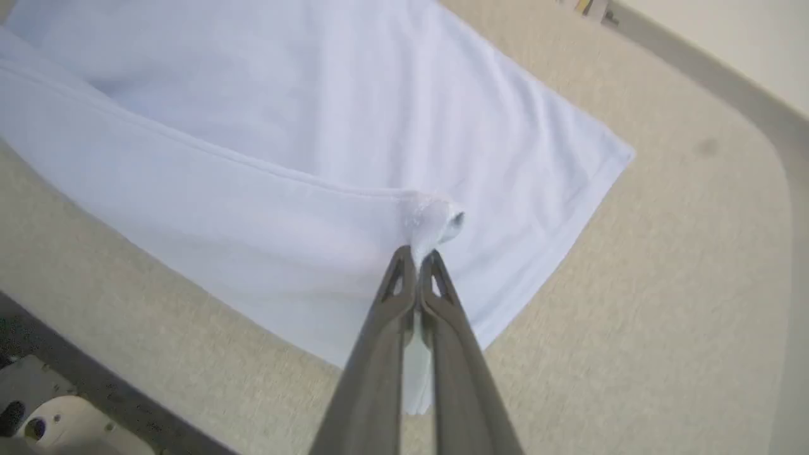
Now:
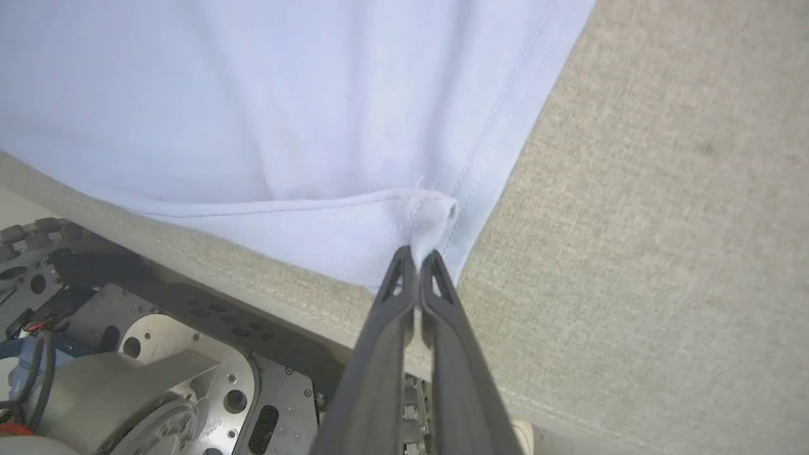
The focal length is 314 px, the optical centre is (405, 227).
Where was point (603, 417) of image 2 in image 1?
out of view
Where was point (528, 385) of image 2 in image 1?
out of view
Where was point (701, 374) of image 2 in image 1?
out of view
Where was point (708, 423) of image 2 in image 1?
out of view
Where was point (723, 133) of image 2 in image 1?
[562, 326]
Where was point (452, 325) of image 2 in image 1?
on the gripper
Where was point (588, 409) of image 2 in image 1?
out of view
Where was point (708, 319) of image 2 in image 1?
out of view
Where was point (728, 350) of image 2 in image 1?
out of view
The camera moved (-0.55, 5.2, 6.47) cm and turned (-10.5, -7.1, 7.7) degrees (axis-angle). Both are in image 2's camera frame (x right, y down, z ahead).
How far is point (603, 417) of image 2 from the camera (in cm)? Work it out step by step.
Match in image 1: out of view, so can't triangulate
Depth by eye ≈ 13.1 cm
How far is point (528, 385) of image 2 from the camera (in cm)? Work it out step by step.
Match in image 1: out of view, so can't triangulate
Depth by eye ≈ 13.5 cm
